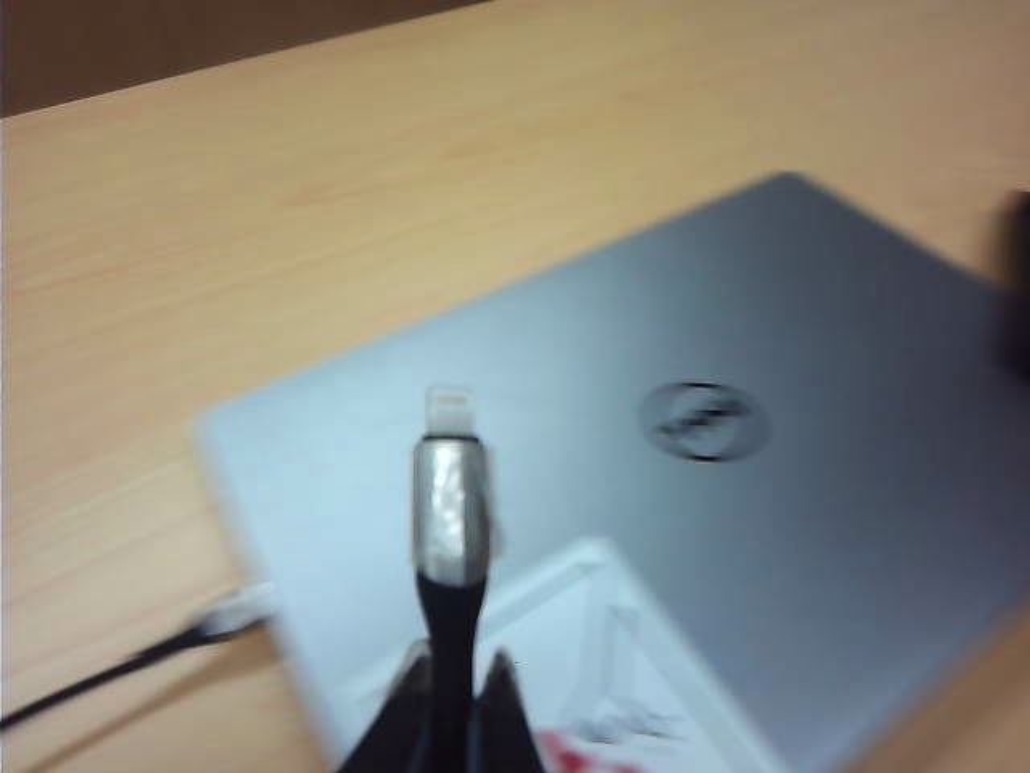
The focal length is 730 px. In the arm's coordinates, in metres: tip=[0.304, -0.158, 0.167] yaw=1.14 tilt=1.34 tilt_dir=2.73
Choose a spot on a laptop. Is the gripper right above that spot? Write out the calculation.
Laptop: at (757, 395)
Spot straight below the gripper: (457, 681)
Error right in the image ≈ 0.089 m
Error up in the image ≈ 0.168 m
Image right, in the arm's axes = (cos(yaw), sin(yaw)) = (cos(1.14), sin(1.14)) = (0.418, 0.909)
Image up, in the arm's axes = (-sin(yaw), cos(yaw)) = (-0.909, 0.418)
Move = error right · image right + error up · image up = 0.089 · (0.418, 0.909) + 0.168 · (-0.909, 0.418) = (-0.116, 0.151) m
Goal = tip + move = (0.304, -0.158) + (-0.116, 0.151) = (0.188, -0.007) m
Distance to move = √((-0.116)² + 0.151²) = 0.190 m
Lined up (within 0.02 m)? 0.190 ≥ 0.02, so no
